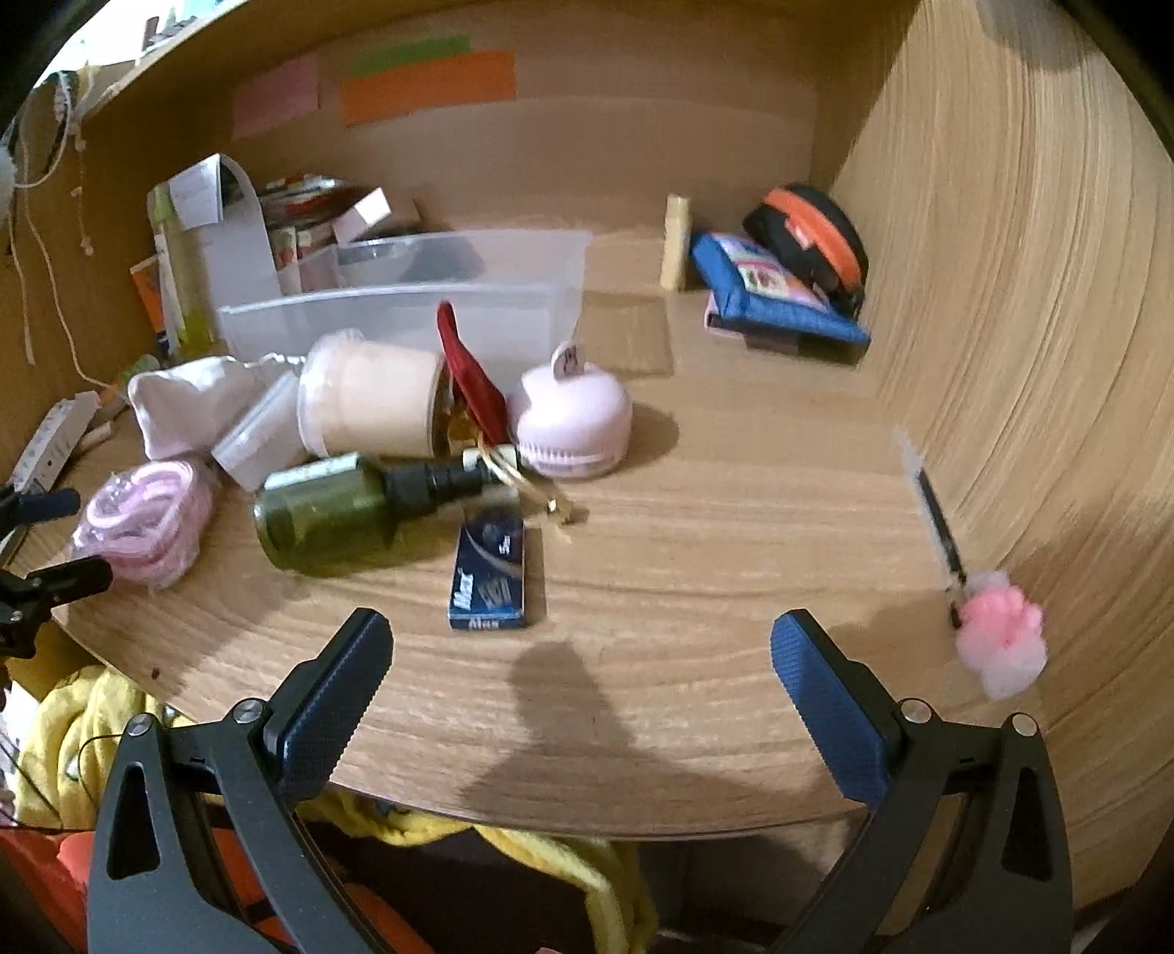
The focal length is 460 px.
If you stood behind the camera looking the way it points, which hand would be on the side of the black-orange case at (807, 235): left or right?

right

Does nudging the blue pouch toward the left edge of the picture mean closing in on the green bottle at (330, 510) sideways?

yes

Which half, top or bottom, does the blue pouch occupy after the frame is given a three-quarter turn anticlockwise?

bottom

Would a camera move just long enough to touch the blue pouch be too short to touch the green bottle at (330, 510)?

no

